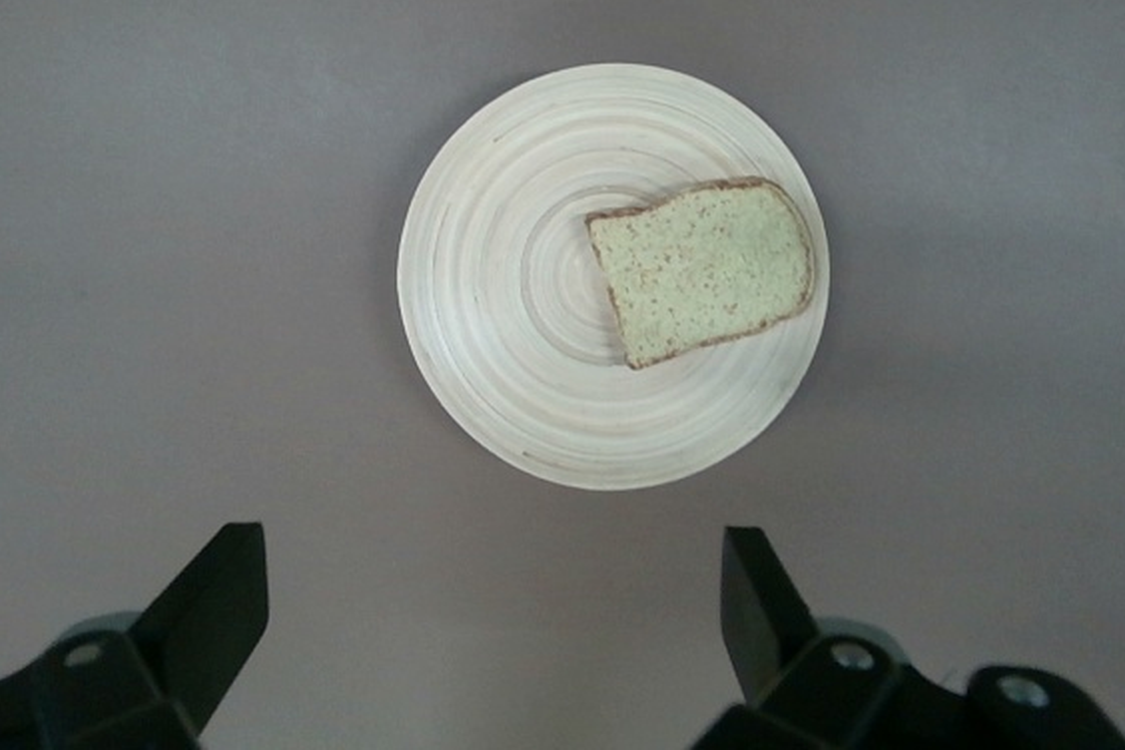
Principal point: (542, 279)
What would the coordinates of the toast be in the camera's reference frame (x right, y down, z forward), in cm? [11.6, -1.0, 53.9]
